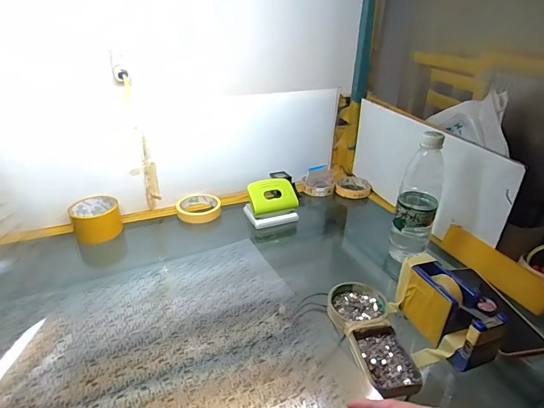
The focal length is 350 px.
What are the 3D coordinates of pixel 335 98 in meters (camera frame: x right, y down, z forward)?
(0.158, -0.262, 0.870)

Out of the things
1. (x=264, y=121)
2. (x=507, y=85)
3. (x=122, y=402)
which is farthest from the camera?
(x=264, y=121)

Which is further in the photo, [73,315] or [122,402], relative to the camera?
[73,315]

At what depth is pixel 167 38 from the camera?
0.829m

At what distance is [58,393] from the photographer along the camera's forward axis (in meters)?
0.400

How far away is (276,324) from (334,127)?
577mm

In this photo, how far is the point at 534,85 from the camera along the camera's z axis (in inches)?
23.94

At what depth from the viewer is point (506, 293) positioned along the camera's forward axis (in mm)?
564

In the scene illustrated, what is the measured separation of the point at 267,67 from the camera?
0.884 metres

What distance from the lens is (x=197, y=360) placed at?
0.442m

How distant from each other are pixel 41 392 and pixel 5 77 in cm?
68.1

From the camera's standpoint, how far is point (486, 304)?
1.721ft

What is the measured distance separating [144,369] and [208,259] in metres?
0.231

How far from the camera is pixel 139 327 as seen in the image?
1.597ft

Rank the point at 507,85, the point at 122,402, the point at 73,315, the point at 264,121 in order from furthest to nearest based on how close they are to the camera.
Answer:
1. the point at 264,121
2. the point at 507,85
3. the point at 73,315
4. the point at 122,402

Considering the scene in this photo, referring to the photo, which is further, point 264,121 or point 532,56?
point 264,121

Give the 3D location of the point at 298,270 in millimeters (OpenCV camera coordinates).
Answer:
(83, 210, 1107)

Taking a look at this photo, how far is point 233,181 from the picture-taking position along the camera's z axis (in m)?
1.000

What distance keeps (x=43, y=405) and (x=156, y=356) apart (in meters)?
0.124

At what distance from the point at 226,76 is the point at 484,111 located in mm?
581

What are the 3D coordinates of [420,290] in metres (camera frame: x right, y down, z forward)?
(0.201, 0.117, 0.475)

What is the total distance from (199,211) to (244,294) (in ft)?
1.028

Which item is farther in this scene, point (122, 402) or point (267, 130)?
point (267, 130)
